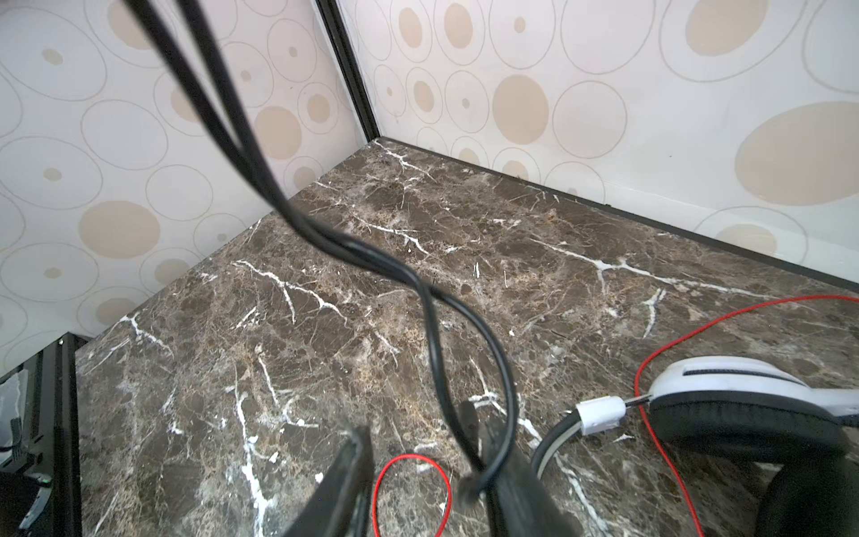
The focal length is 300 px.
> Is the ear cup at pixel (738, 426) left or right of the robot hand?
Right
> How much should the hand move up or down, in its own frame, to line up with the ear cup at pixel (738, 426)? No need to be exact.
Down: 9 cm
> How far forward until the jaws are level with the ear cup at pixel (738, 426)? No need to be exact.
7 cm
